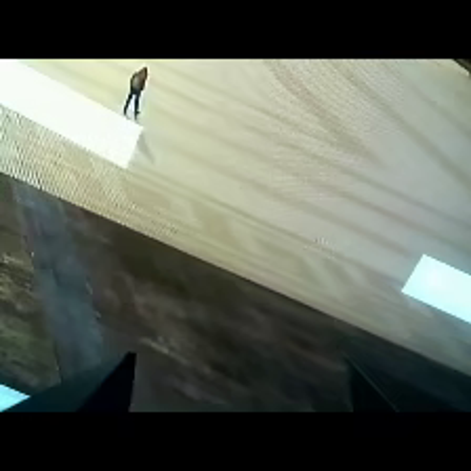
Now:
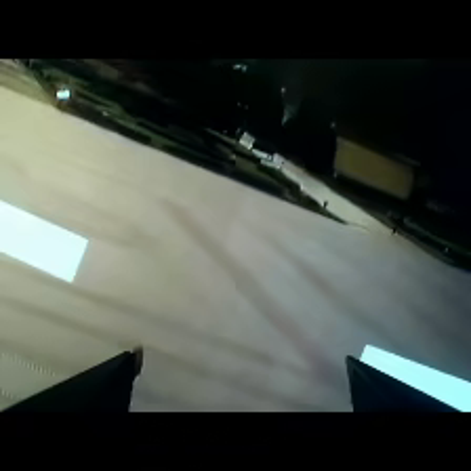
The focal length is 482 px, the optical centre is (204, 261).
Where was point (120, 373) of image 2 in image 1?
on the gripper
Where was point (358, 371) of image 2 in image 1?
on the gripper
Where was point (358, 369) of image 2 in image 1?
on the gripper
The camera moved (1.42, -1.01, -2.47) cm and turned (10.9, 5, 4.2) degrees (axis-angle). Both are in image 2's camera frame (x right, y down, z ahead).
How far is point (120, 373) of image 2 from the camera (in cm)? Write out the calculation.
Same point in image 1: it moves with the camera, so can't triangulate
Estimated depth ≈ 15.0 cm
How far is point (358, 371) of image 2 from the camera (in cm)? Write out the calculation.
Same point in image 1: it moves with the camera, so can't triangulate
Estimated depth ≈ 15.0 cm
